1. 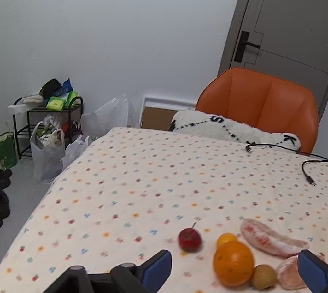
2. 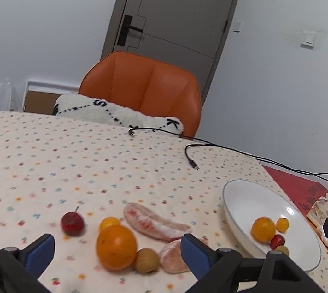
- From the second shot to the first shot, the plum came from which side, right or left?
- left
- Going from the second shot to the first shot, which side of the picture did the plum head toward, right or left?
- right
